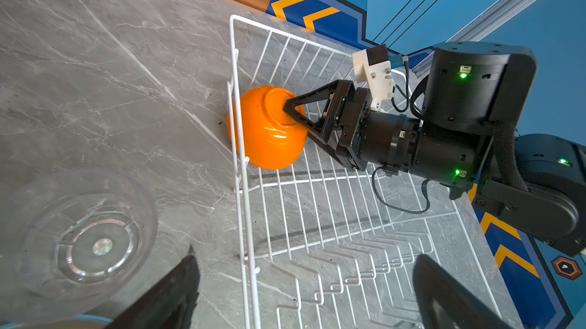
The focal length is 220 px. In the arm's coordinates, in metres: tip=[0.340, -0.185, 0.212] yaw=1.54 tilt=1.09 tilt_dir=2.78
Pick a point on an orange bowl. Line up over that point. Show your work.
Orange bowl: at (275, 138)
Going straight down, the gripper lands at: (208, 277)
Offset right in the image ≈ 0.035 m
Offset up in the image ≈ 0.138 m
Image right, in the arm's axes = (cos(yaw), sin(yaw)) = (cos(1.54), sin(1.54)) = (0.031, 1.000)
Image up, in the arm's axes = (-sin(yaw), cos(yaw)) = (-1.000, 0.031)
Move = offset right · image right + offset up · image up = 0.035 · (0.031, 1.000) + 0.138 · (-1.000, 0.031) = (-0.137, 0.039) m
New position = tip + move = (0.340, -0.185) + (-0.137, 0.039) = (0.203, -0.146) m
Distance to move = √((-0.137)² + 0.039²) = 0.142 m
Already lined up (within 0.02 m)? 0.142 ≥ 0.02, so no
